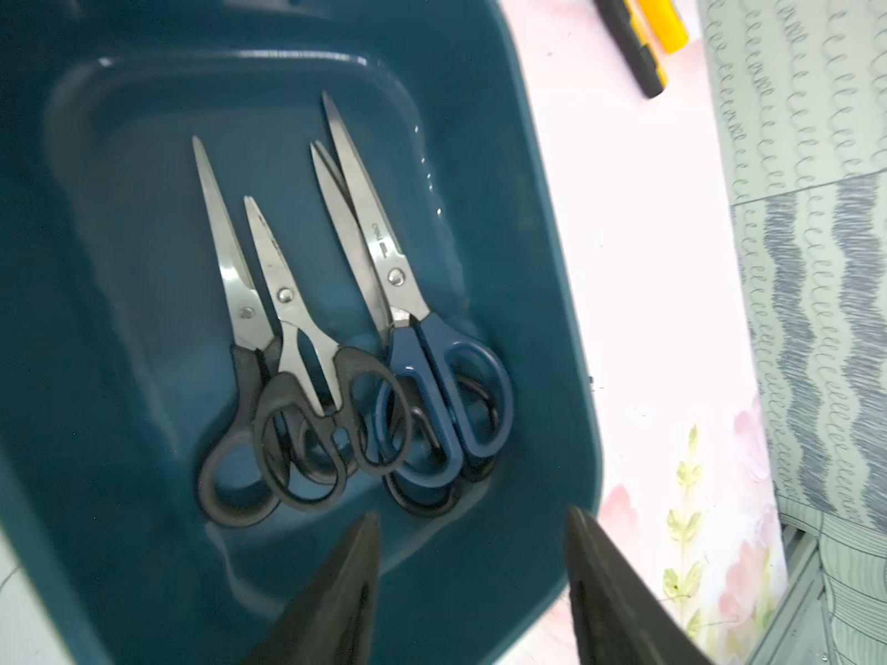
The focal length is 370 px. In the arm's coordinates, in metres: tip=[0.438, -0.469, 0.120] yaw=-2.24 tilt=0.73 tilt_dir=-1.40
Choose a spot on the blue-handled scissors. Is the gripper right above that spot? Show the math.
Blue-handled scissors: at (429, 344)
Going straight down, the gripper lands at: (387, 463)
Error right in the image ≈ 0.016 m
Error up in the image ≈ 0.046 m
Image right, in the arm's axes = (cos(yaw), sin(yaw)) = (cos(-2.24), sin(-2.24)) = (-0.620, -0.784)
Image up, in the arm's axes = (-sin(yaw), cos(yaw)) = (0.784, -0.620)
Move = error right · image right + error up · image up = 0.016 · (-0.620, -0.784) + 0.046 · (0.784, -0.620) = (0.026, -0.041) m
Target = tip + move = (0.438, -0.469) + (0.026, -0.041) = (0.464, -0.510) m
Distance to move = √(0.026² + (-0.041)²) = 0.049 m
Lined up (within 0.02 m)? 0.049 ≥ 0.02, so no
